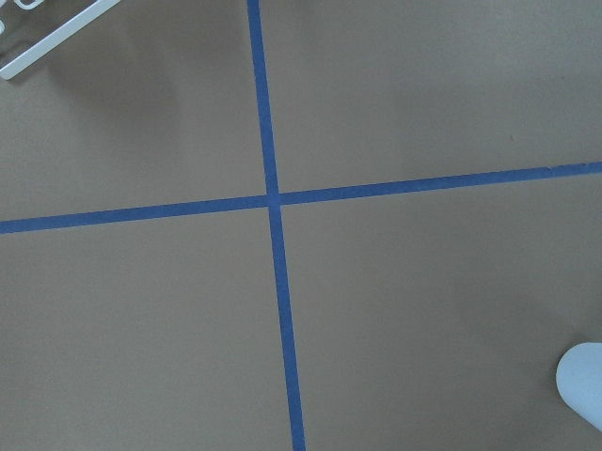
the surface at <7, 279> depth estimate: 344 millimetres
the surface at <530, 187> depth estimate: 368 millimetres
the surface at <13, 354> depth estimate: 342 millimetres
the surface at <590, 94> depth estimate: 375 millimetres
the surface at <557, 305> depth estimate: 363 millimetres
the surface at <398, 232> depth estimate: 361 millimetres
